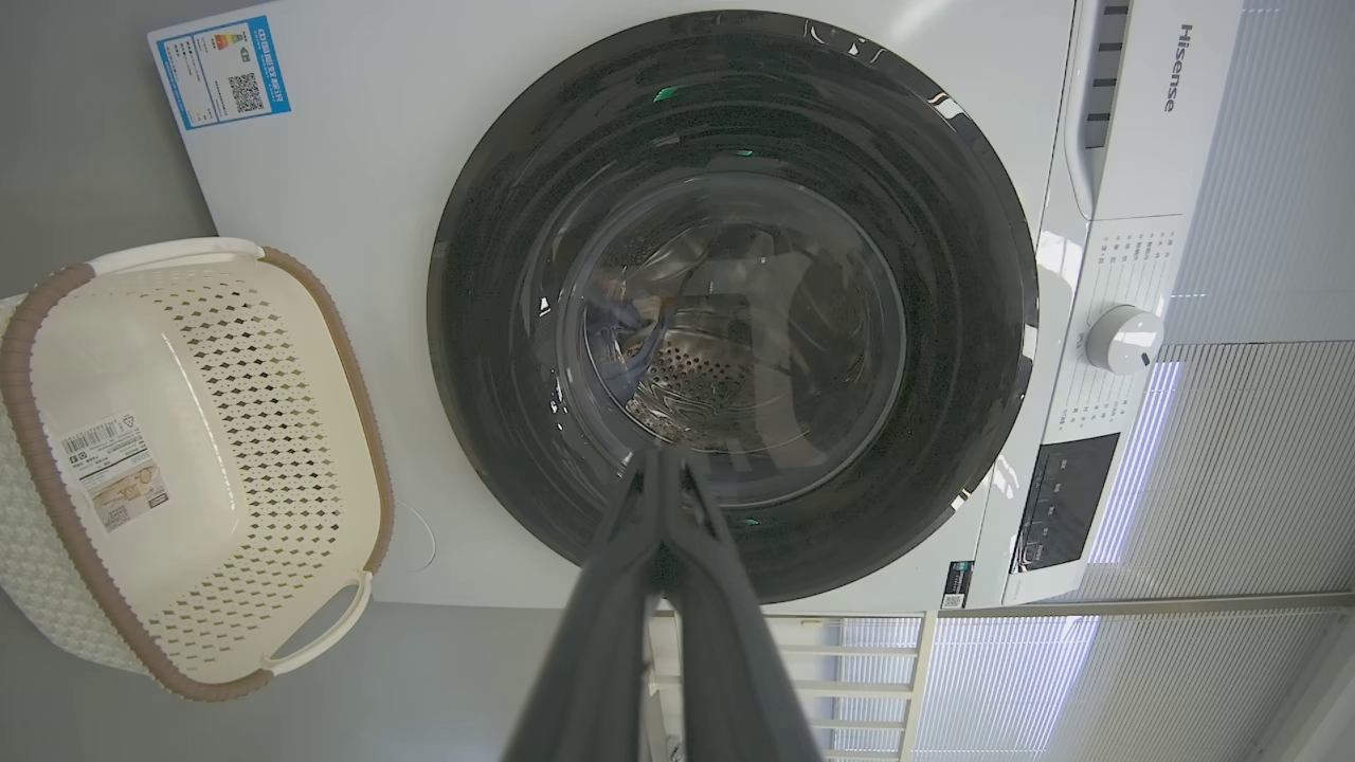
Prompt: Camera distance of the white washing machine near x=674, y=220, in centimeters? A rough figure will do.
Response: 41 cm from the camera.

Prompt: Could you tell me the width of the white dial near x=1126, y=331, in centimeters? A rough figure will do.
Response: About 5 cm, judging by the image.

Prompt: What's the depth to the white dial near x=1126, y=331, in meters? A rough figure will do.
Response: Close to 0.39 m.

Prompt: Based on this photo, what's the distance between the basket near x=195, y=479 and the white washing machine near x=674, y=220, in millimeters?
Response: Estimated: 457 mm.

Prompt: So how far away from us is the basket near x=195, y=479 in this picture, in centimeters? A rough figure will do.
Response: 42 cm from the camera.

